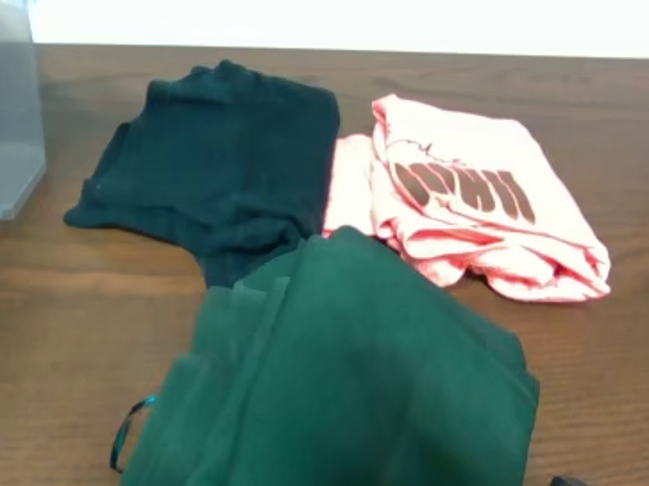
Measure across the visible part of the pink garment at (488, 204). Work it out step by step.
Physical span ≈ 15.6 cm
Endpoints: (333, 172), (588, 226)
Span in the image = √((588 - 333)² + (226 - 172)²) = 261 px
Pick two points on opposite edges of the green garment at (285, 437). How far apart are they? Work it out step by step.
Physical span ≈ 14.0 cm
Endpoints: (153, 414), (521, 478)
Span in the image = √((521 - 153)² + (478 - 414)²) = 374 px
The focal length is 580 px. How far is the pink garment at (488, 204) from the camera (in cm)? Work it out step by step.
Depth = focal length × physical span / span in the image = 580 × 15.6 / 261 = 34.7 cm
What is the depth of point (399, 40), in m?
0.57
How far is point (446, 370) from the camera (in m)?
0.21
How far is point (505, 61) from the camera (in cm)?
56.4
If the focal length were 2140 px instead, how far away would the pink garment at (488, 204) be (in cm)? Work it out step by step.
Depth = focal length × physical span / span in the image = 2140 × 15.6 / 261 = 127.9 cm
